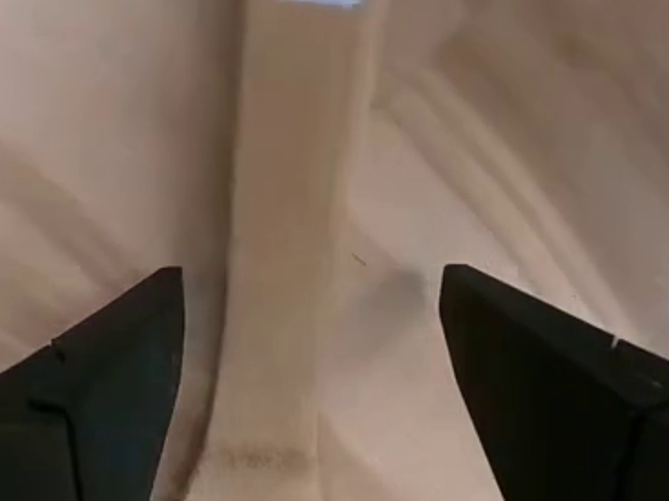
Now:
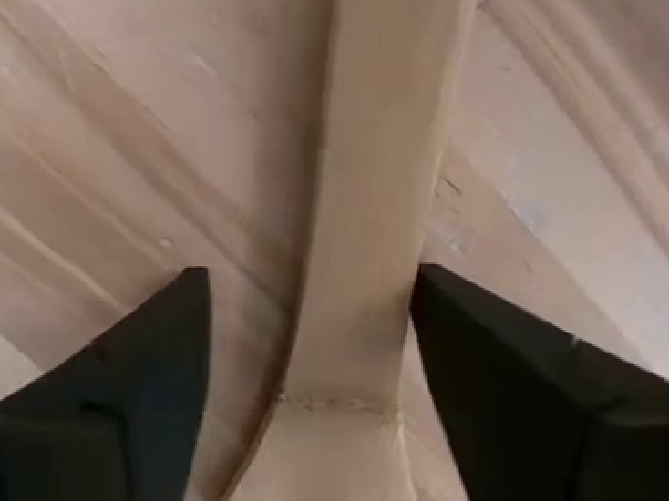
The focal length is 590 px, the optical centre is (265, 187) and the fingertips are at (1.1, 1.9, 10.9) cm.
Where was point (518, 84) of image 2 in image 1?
[418, 171]
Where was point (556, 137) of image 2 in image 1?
[456, 216]
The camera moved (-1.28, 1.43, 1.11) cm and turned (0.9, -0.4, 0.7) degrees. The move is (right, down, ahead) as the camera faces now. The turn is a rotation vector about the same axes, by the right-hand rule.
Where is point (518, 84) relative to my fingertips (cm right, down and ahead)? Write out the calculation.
Same point in image 1: (418, 171)
Lens distortion: small
Corrected for the turn = (418, 171) rotated by (-0.9, 0.4, -0.7) degrees = (422, 178)
Disparity in x = 422 - 518 = -96 px
Pixels from centre = 422 - 265 = 157 px
Depth = (focal length · move right - pixels from centre · move ahead) / disparity = (590 · (-1.28) - 157 · 1.11) / (-96) = (-755.2 - 174.27) / (-96) = -929.47 / (-96) = 9.7 cm
Right of the camera = (x - centre x) · depth / focal length = (518 - 265) · 9.7 / 590 = 4.2 cm
Down from the camera = (y - centre y) · depth / focal length = (84 - 187) · 9.7 / 590 = -1.7 cm
Offset = (right, down, depth) - fingertips = (4.2, -1.7, 9.7) - (1.1, 1.9, 10.9) = (3.1, -3.6, -1.2) cm
Between the fingers? no
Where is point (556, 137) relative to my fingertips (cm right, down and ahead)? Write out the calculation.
Same point in image 1: (456, 216)
Lens distortion: small
Corrected for the turn = (456, 216) rotated by (-0.9, 0.4, -0.7) degrees = (461, 223)
Disparity in x = 461 - 556 = -95 px
Pixels from centre = 461 - 265 = 196 px
Depth = (focal length · move right - pixels from centre · move ahead) / disparity = (590 · (-1.28) - 196 · 1.11) / (-95) = (-755.2 - 217.56) / (-95) = -972.76 / (-95) = 10.2 cm
Right of the camera = (x - centre x) · depth / focal length = (556 - 265) · 10.2 / 590 = 5.0 cm
Down from the camera = (y - centre y) · depth / focal length = (137 - 187) · 10.2 / 590 = -0.9 cm
Offset = (right, down, depth) - fingertips = (5.0, -0.9, 10.2) - (1.1, 1.9, 10.9) = (3.9, -2.8, -0.7) cm
Between the fingers? no
